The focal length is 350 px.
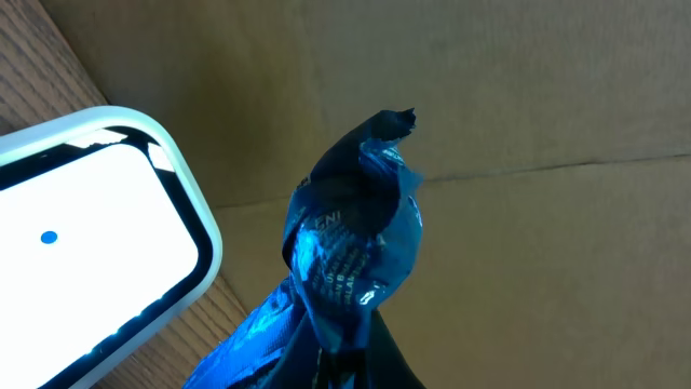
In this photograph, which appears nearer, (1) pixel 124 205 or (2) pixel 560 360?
(1) pixel 124 205

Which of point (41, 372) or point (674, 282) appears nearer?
point (41, 372)

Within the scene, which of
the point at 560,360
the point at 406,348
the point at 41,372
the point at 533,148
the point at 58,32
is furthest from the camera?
the point at 406,348

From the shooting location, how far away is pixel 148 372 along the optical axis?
21.4 cm

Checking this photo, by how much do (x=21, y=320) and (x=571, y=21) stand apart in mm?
216

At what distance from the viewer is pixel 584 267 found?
18.8cm

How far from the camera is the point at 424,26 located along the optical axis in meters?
0.145

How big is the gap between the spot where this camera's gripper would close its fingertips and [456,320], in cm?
17.3

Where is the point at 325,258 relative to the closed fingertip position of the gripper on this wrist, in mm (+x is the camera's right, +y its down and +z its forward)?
(-3, -21, -20)

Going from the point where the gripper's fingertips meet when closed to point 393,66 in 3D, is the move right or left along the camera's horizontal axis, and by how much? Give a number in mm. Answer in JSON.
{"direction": "right", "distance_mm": 23}

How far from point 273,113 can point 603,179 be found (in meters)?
0.164

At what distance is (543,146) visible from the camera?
6.26 inches

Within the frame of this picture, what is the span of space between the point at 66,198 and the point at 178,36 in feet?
0.343

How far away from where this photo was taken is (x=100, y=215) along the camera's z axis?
123 mm

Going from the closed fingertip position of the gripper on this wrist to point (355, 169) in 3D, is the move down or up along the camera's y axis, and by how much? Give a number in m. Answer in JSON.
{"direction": "up", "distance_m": 0.041}

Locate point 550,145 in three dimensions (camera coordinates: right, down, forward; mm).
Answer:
(94, -22, 158)

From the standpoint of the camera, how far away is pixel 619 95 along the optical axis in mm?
139

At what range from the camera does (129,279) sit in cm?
13.2

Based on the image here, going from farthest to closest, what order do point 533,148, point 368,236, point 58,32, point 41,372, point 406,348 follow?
point 406,348 → point 58,32 → point 533,148 → point 41,372 → point 368,236

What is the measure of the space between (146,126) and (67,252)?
0.051m

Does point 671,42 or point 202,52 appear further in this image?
point 202,52

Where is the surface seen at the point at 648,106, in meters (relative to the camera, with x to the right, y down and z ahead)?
(0.122, -0.035, 0.139)

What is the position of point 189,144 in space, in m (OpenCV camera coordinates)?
(-0.096, -0.030, 0.218)

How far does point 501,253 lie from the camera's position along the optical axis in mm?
198

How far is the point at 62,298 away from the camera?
0.117 meters

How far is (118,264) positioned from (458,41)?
0.160m
